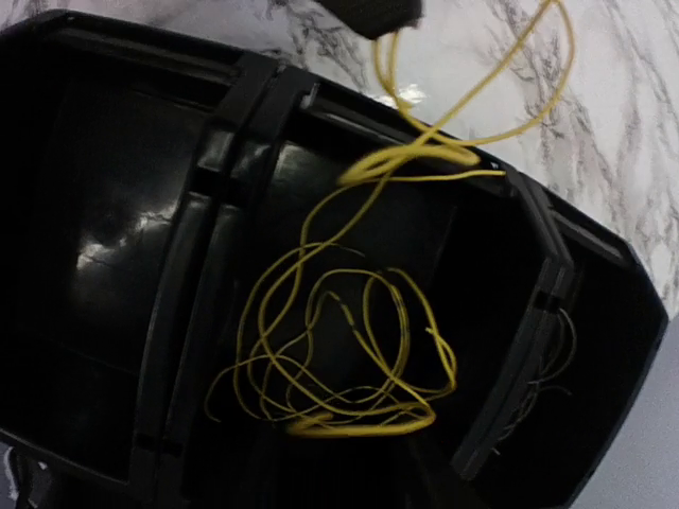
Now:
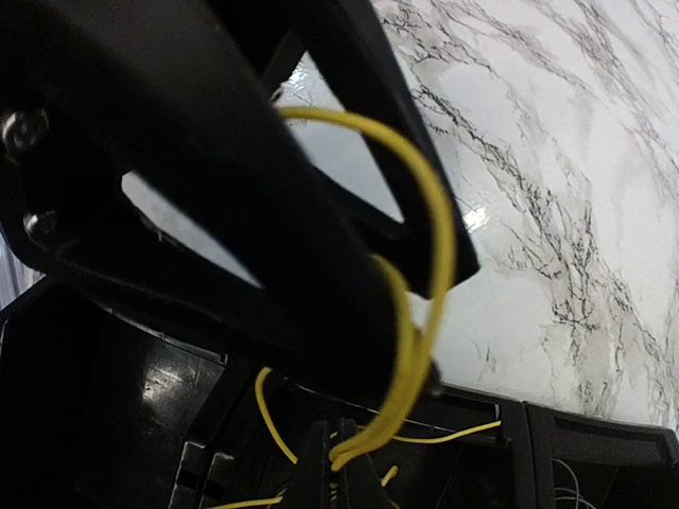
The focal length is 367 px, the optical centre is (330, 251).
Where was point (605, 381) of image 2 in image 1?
[569, 188]
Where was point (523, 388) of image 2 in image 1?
hidden
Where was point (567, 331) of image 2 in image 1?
[537, 131]
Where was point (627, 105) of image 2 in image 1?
out of view
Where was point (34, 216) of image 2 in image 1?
moved
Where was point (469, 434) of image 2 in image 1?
[477, 175]
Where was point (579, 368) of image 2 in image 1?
[548, 168]
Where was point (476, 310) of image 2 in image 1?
[461, 89]
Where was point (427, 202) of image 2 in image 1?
moved
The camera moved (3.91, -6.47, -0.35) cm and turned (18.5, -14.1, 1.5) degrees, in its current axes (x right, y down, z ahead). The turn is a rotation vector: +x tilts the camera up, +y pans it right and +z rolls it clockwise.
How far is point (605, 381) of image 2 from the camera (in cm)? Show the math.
Match in image 1: (569, 188)
Lens distortion: too large to triangulate
Depth ≈ 16.9 cm
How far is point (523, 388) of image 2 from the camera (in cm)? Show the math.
Match in image 1: hidden, so can't triangulate
Depth ≈ 17.3 cm
